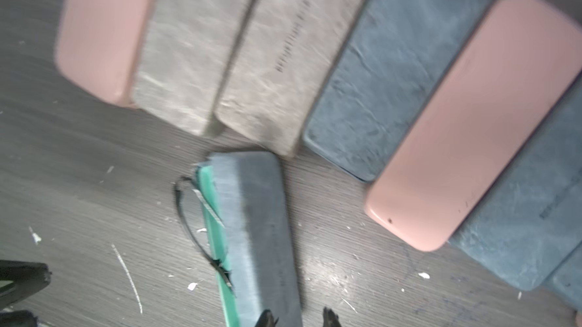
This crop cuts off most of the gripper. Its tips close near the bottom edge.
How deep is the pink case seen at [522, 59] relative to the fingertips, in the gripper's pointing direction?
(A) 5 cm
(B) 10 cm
(B)
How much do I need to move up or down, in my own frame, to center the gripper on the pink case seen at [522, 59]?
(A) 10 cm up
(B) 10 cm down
(A)
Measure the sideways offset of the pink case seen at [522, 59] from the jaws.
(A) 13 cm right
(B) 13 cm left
(A)
